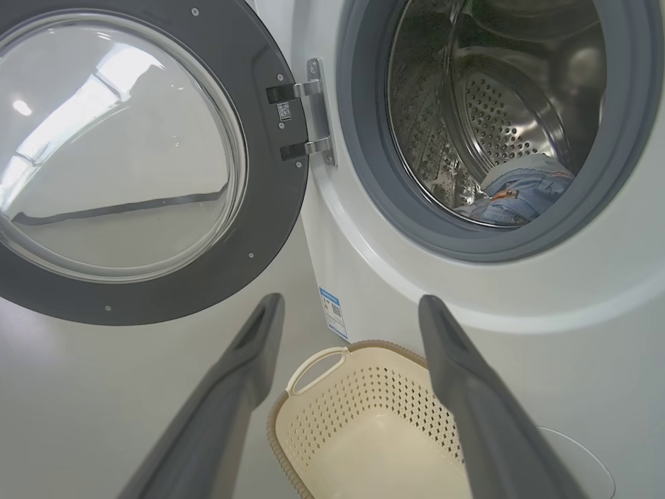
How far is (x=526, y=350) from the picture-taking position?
1.152ft

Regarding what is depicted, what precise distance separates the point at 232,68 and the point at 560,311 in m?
0.448

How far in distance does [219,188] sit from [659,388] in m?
0.504

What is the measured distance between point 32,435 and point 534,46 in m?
1.149

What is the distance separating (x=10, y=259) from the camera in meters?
0.398

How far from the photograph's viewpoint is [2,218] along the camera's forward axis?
1.189 ft

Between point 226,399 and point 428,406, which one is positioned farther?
point 428,406

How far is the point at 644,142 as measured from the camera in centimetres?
23.2

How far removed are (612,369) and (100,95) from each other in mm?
565

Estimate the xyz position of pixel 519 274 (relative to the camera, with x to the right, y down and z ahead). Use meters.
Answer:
(0.194, 0.026, 0.349)

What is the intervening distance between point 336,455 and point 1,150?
57.5 cm

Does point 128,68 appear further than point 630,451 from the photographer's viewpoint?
Yes

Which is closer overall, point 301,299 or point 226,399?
point 226,399

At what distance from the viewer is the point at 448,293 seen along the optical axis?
1.431 ft

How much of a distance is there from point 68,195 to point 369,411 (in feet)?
1.724

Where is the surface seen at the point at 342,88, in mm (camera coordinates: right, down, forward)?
(11, -204, 447)

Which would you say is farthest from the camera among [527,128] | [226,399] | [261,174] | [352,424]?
[527,128]

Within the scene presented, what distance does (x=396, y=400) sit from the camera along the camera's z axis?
540 mm

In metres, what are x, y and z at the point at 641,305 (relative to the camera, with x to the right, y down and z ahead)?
(0.240, 0.044, 0.251)

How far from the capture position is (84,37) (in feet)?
1.139

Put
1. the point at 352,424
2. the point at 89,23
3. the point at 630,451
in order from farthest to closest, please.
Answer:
the point at 352,424
the point at 89,23
the point at 630,451

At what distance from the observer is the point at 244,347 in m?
0.083

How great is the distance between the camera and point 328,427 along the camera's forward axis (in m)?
0.529
